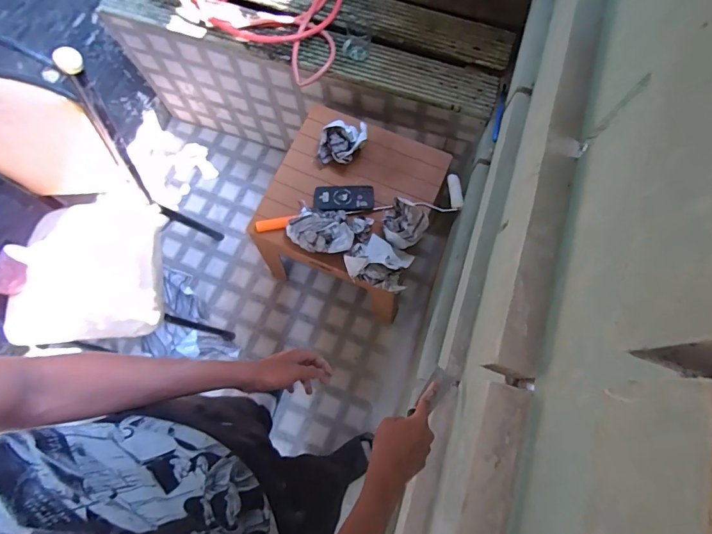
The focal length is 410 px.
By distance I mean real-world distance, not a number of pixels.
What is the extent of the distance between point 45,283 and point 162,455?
887 millimetres

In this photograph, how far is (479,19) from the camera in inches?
49.95

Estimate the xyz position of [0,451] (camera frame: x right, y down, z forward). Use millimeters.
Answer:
(-226, 118, 276)

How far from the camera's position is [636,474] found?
6.77 inches

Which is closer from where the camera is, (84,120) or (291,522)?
(291,522)

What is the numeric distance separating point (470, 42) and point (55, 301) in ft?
4.422

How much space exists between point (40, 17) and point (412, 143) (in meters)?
1.033

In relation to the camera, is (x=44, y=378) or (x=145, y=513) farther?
(x=44, y=378)

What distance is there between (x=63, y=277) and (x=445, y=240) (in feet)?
3.987

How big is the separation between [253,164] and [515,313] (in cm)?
153.4

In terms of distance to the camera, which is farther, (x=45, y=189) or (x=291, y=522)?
(x=45, y=189)

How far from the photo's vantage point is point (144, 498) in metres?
0.346

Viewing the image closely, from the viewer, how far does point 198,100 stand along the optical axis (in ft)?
5.241

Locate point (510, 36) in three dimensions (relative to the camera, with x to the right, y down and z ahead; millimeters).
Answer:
(484, -716, 1249)

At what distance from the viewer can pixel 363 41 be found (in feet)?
4.003

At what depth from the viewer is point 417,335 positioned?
151.3 centimetres

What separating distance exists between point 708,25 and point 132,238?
1207 mm

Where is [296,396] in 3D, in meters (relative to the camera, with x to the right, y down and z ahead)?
(-0.211, 0.471, 1.510)

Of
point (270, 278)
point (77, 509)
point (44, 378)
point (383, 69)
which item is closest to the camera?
point (77, 509)

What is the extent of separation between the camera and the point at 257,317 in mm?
1566

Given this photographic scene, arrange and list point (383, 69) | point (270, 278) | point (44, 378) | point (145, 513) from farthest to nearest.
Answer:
point (270, 278) → point (383, 69) → point (44, 378) → point (145, 513)

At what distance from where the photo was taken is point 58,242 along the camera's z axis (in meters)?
1.105

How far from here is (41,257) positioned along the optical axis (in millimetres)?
1075
